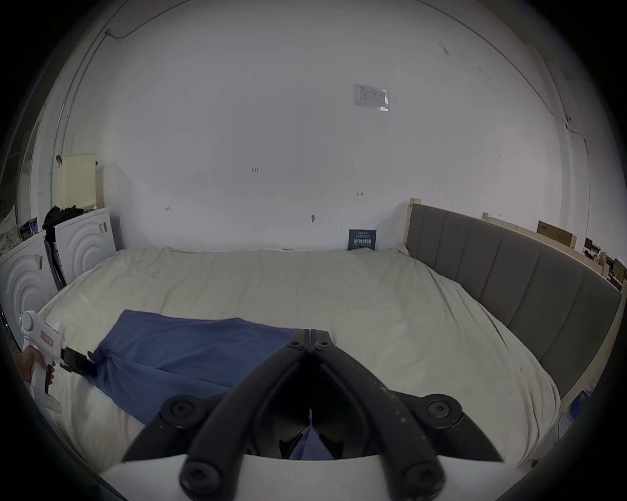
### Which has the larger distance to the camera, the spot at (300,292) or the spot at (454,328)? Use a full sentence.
When the spot at (300,292) and the spot at (454,328) are compared by camera distance, the farther is the spot at (300,292).

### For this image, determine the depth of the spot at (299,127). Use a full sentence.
In this image, the depth of the spot at (299,127) is roughly 35.4 inches.

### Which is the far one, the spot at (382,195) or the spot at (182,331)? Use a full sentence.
In terms of distance to the camera, between the spot at (382,195) and the spot at (182,331) the larger belongs to the spot at (382,195).

